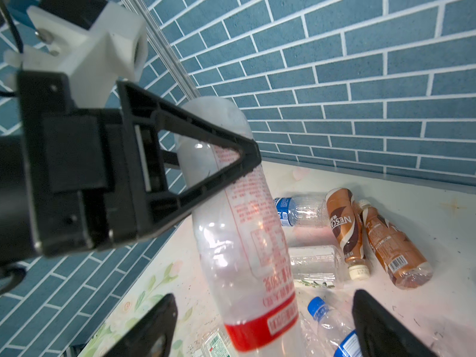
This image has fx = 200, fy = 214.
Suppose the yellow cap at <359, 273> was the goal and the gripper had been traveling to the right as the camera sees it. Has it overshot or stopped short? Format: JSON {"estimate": "stopped short"}
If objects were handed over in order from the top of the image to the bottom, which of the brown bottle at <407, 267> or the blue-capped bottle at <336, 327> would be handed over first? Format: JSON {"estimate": "the brown bottle"}
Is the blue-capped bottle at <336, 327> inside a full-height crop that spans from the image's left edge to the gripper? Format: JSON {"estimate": "no"}
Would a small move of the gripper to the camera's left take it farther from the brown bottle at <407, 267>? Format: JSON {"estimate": "yes"}
